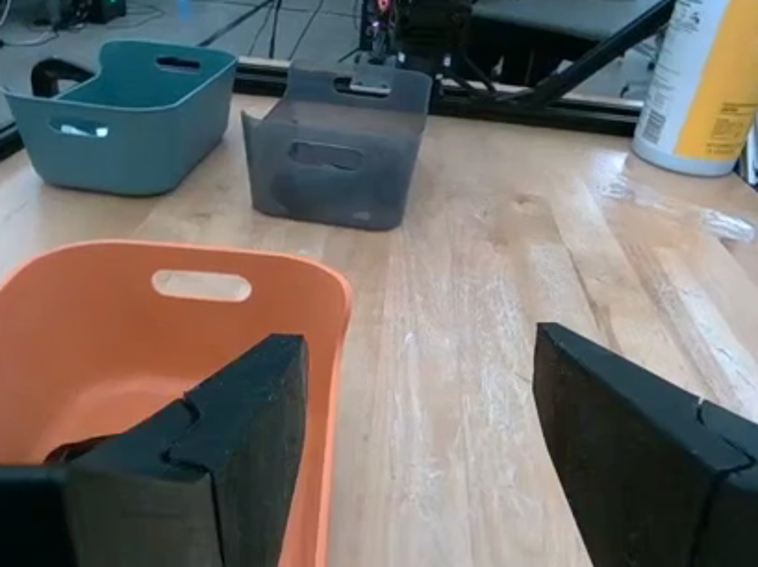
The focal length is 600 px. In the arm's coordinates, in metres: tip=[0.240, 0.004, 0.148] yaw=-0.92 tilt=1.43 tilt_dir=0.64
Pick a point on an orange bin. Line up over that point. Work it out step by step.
Orange bin: at (101, 365)
Where the gripper would land: below the image
Offset right in the image ~ -0.132 m
Offset up in the image ~ 0.146 m
Image right, in the arm's axes = (cos(yaw), sin(yaw)) = (cos(-0.92), sin(-0.92)) = (0.606, -0.796)
Image up, in the arm's axes = (-sin(yaw), cos(yaw)) = (0.796, 0.606)
Move = offset right * image right + offset up * image up = -0.132 * (0.606, -0.796) + 0.146 * (0.796, 0.606) = (0.036, 0.194) m
Goal = tip + move = (0.240, 0.004) + (0.036, 0.194) = (0.276, 0.198) m
Distance to move = sqrt(0.036**2 + 0.194**2) = 0.197 m
Lined up before the move (within 0.02 m)? 0.197 >= 0.02, so no
